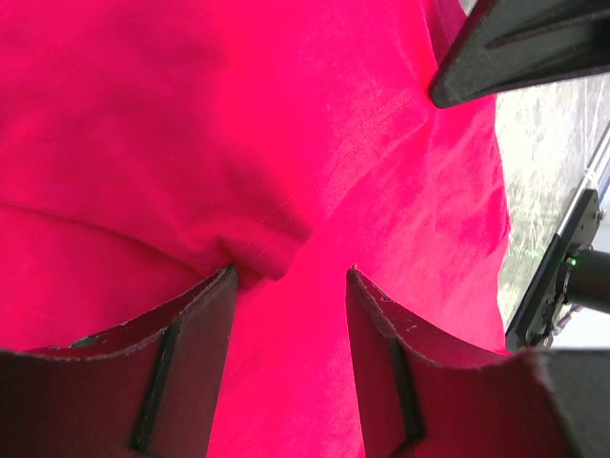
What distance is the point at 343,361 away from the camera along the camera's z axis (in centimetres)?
21.0

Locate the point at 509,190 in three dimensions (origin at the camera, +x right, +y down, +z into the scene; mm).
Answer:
(170, -34, 306)

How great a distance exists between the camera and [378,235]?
20.6 cm

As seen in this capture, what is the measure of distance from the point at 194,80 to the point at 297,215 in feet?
0.22

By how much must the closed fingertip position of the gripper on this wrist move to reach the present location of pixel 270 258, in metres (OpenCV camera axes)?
(-0.008, -0.006, 0.010)

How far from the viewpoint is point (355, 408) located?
227 millimetres

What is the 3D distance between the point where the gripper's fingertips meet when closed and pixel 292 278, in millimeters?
24

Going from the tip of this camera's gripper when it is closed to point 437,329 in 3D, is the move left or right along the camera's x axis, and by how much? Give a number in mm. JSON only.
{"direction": "right", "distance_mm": 38}

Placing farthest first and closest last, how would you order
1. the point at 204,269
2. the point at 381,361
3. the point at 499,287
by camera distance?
the point at 499,287
the point at 204,269
the point at 381,361

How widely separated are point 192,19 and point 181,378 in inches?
4.39

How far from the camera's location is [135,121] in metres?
0.12

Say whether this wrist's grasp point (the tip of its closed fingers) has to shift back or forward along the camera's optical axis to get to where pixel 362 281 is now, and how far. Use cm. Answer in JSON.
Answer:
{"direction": "back", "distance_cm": 2.1}

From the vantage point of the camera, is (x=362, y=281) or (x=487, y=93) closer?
(x=362, y=281)

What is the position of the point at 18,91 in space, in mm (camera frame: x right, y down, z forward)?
(-78, -38, 100)

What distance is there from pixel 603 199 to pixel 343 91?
477 millimetres

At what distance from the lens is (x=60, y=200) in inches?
4.36

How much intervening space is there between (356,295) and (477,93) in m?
0.13

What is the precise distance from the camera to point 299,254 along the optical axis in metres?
0.17

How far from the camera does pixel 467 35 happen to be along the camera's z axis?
166 mm

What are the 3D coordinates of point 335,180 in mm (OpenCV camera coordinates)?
(15, -23, 172)

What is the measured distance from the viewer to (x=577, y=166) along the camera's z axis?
1.316 feet

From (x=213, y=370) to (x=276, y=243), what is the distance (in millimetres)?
61

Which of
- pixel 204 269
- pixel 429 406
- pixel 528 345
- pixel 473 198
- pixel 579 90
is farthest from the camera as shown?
pixel 528 345

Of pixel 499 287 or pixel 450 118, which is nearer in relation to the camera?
pixel 450 118

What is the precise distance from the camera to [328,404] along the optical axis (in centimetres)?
20.9

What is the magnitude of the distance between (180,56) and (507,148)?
0.26 meters
